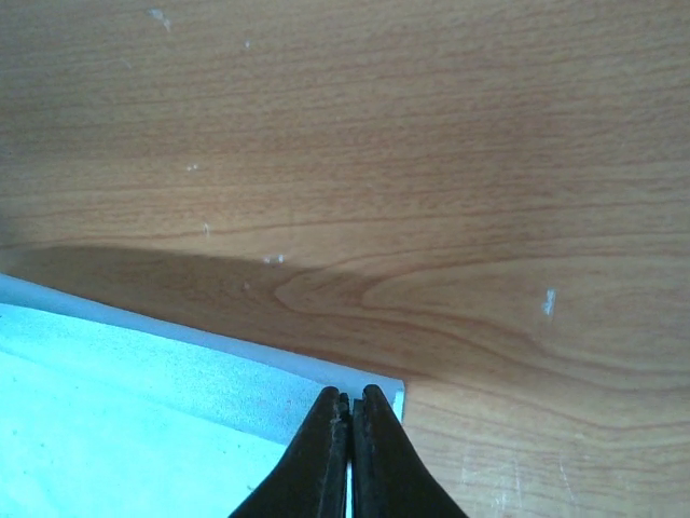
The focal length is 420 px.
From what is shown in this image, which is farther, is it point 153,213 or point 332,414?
point 153,213

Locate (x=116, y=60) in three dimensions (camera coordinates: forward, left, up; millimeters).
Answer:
(131, 71, 61)

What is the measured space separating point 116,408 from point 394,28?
0.144 meters

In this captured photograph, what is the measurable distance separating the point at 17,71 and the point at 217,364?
0.117 meters

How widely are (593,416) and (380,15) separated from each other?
12.3 cm

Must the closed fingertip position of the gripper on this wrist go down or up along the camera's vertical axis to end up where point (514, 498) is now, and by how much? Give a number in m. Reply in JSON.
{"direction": "down", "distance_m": 0.035}

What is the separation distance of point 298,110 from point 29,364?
0.407 feet

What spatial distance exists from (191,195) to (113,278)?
39 millimetres

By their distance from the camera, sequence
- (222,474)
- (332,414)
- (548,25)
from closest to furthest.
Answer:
(332,414), (548,25), (222,474)

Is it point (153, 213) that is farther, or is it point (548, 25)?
point (153, 213)

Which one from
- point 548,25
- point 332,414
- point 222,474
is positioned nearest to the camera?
point 332,414

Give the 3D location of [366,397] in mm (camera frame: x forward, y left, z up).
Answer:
(85, -4, -28)

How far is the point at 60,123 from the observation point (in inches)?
5.35

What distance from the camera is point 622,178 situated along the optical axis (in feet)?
0.351

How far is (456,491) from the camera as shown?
0.395ft

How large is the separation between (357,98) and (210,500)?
0.131m

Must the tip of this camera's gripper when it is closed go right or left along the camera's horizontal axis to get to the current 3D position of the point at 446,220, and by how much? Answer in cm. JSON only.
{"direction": "right", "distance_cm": 2.7}

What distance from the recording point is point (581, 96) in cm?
10.7

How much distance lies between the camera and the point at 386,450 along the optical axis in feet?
0.213

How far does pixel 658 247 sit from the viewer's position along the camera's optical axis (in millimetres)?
107

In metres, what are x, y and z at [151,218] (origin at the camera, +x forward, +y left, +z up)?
(0.132, 0.061, 0.012)

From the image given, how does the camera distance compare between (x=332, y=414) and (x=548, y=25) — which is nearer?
(x=332, y=414)

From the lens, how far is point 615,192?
10.7 centimetres

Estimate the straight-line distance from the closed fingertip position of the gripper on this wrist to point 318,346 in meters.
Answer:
0.031

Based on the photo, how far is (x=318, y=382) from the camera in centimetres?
11.9

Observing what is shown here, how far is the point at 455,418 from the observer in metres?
0.119

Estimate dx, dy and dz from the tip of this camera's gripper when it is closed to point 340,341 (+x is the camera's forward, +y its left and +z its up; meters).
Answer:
(0.028, 0.003, 0.008)
